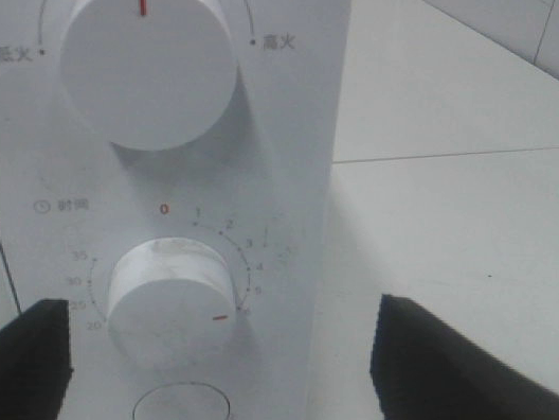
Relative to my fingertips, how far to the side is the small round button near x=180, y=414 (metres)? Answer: It comes to 0.014 m left.
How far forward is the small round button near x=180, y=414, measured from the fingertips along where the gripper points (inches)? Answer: Close to 2.1 in.
